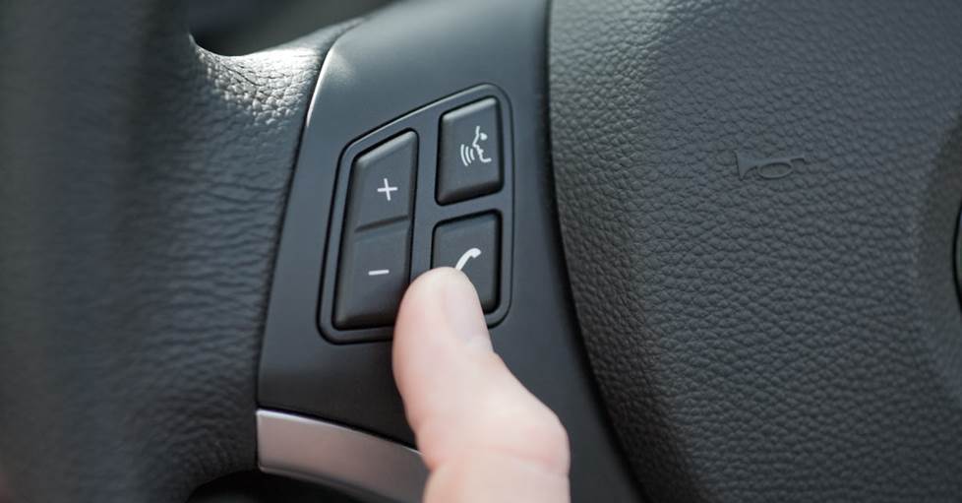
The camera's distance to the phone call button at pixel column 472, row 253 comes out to 30.7 centimetres.
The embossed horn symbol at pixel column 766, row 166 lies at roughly 31.1 centimetres from the camera.
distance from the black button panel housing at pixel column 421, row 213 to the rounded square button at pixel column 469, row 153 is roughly 1.6 centimetres
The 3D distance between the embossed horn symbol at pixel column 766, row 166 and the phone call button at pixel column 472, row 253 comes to 5.9 centimetres.
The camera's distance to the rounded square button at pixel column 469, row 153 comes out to 31.2 centimetres.
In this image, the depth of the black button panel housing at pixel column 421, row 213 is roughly 30.7 centimetres.
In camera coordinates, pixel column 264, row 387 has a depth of 29.9 centimetres.
